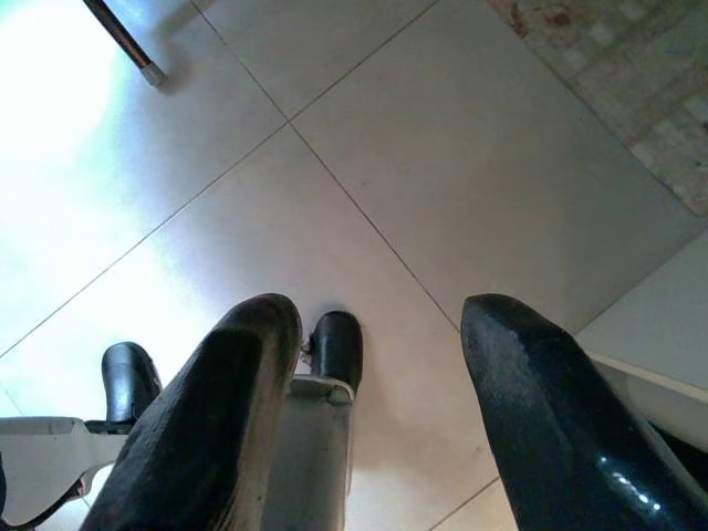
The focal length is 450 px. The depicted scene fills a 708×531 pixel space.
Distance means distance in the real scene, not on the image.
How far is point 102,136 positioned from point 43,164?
0.102 metres

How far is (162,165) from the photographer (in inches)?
26.29

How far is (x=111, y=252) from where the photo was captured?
66.8 centimetres

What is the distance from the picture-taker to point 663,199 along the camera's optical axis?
638 mm

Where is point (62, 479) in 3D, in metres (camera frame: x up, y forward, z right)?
(-0.193, 0.397, -0.258)

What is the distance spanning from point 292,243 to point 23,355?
0.439 m

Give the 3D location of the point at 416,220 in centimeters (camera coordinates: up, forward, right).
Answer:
(5.9, 64.5, 9.1)

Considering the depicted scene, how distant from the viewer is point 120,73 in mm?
676

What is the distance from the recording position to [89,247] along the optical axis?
2.202 ft

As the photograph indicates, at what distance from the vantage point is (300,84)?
2.169 ft

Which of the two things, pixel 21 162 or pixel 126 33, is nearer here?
pixel 126 33

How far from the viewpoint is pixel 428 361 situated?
25.13 inches

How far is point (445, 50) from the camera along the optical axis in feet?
2.147

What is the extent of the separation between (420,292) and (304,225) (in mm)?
194

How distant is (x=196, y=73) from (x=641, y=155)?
66.4cm

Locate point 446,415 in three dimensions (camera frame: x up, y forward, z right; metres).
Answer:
(-0.218, 0.635, 0.132)

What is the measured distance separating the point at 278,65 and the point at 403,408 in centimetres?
53.4

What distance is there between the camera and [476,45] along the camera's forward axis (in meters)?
0.654
